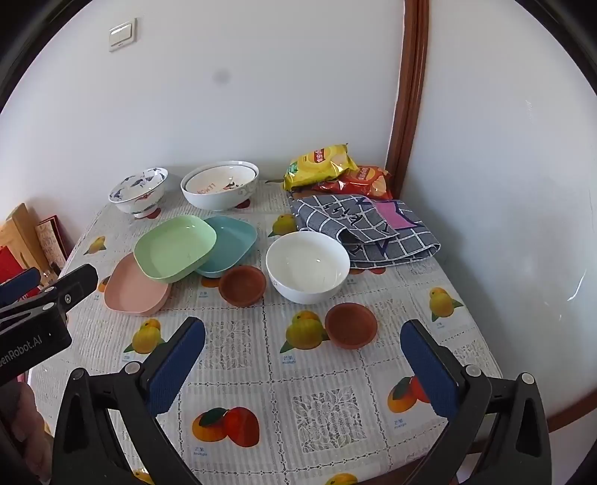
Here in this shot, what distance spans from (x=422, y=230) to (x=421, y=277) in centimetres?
10.0

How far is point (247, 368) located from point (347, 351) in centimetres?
13.5

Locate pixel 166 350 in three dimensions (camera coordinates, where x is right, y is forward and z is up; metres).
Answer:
(-0.052, 0.070, -0.036)

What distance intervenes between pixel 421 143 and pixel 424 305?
48.8 centimetres

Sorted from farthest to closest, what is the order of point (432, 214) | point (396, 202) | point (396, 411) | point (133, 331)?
point (432, 214) > point (396, 202) > point (133, 331) > point (396, 411)

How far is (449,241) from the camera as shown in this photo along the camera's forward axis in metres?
0.524

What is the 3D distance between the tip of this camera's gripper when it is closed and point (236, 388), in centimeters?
19.3

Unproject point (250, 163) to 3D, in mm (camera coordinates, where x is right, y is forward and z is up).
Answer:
(-138, 558, 238)

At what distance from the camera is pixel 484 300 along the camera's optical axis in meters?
0.414

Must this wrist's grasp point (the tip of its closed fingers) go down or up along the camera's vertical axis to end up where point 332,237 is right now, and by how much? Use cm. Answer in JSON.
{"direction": "up", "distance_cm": 6.3}

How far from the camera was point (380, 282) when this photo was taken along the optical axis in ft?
1.247

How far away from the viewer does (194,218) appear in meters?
0.389

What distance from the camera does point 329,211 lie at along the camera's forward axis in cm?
45.9

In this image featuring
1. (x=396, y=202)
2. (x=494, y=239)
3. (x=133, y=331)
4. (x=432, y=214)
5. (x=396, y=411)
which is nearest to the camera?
(x=396, y=411)

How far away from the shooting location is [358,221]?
454mm

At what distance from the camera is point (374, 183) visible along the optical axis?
51.4 cm

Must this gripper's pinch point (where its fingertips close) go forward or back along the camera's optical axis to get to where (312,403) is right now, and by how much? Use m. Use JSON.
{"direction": "forward", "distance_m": 0.108}

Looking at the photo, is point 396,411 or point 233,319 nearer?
point 396,411

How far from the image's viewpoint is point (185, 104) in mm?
457

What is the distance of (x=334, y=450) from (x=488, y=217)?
0.522 metres

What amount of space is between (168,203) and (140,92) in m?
0.344

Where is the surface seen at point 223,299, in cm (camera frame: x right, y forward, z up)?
(-12.6, 34.3, -7.0)

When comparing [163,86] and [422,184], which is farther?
[422,184]

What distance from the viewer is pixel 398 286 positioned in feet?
1.230

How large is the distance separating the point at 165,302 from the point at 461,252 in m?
0.653

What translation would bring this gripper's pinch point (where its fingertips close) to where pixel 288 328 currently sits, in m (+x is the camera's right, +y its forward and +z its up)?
(-0.022, 0.184, -0.068)

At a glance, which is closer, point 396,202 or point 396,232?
point 396,232
